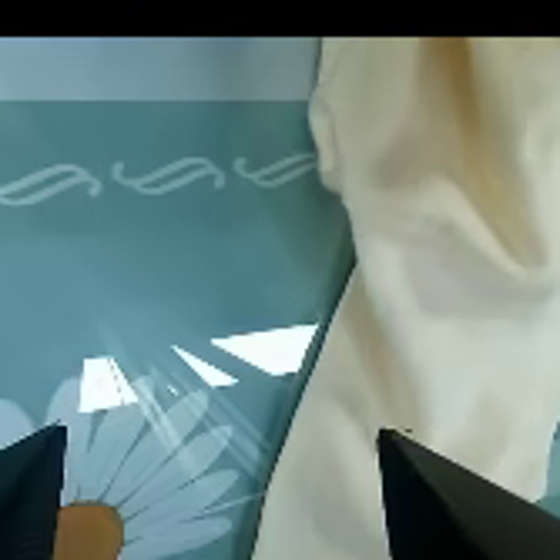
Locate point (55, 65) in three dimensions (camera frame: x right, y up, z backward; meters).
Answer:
(-0.049, 0.047, -0.175)

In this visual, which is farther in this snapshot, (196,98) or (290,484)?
(290,484)

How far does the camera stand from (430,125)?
250mm

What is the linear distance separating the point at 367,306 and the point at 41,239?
11.6cm

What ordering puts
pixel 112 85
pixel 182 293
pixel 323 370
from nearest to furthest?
1. pixel 112 85
2. pixel 182 293
3. pixel 323 370

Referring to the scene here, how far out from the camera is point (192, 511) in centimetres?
25.5

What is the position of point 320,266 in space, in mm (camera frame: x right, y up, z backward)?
(12, 4, -246)

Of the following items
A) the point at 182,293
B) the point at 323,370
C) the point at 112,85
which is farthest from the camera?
the point at 323,370

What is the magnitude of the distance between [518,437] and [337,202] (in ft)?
0.58

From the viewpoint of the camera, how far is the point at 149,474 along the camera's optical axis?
0.777 ft

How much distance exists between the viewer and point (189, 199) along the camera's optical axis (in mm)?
208

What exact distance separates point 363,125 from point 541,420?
0.19 meters

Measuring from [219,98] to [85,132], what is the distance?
0.04 m

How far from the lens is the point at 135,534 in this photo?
0.24 metres

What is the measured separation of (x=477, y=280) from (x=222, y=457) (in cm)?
10.7

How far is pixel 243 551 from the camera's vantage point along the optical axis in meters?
0.28

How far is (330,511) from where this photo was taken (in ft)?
0.99

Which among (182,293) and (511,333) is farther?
(511,333)

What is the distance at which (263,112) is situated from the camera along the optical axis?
21.2cm

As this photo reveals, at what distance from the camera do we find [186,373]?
0.755 feet

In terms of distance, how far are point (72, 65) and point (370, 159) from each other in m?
0.10

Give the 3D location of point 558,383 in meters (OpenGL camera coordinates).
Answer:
(0.122, -0.046, -0.358)

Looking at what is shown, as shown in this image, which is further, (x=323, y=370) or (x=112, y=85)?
(x=323, y=370)
